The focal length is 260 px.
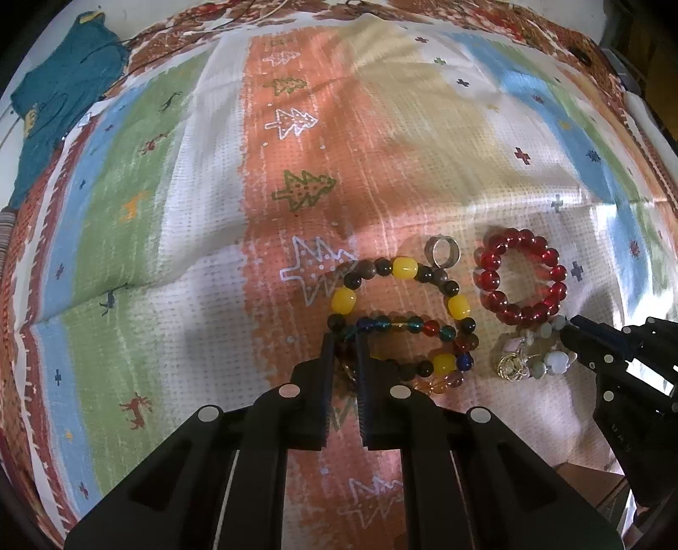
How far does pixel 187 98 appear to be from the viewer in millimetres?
199

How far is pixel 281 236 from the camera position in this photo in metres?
0.140

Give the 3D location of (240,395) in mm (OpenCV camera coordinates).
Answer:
(-54, 61, 119)

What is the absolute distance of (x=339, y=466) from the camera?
0.109 meters

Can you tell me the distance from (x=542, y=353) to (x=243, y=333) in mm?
182

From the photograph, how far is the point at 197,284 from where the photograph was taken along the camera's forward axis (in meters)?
0.132

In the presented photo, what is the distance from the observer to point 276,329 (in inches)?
5.21

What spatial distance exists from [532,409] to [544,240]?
114mm

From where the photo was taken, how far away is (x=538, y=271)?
0.142 metres

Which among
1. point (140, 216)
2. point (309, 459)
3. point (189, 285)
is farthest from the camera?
point (140, 216)

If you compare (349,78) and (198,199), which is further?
(349,78)

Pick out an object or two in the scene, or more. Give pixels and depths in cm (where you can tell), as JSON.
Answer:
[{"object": "silver ring", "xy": [444, 251]}, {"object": "multicoloured bead bracelet", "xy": [403, 326]}, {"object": "teal garment", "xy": [64, 97]}, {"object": "striped blanket", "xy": [204, 262], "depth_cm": 13.5}]

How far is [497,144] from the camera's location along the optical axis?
17.2cm

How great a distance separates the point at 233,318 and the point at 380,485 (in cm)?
12.2

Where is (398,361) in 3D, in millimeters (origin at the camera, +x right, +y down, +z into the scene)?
(29, 44, 130)

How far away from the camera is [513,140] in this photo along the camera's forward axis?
174 millimetres

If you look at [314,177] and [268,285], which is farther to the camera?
[314,177]
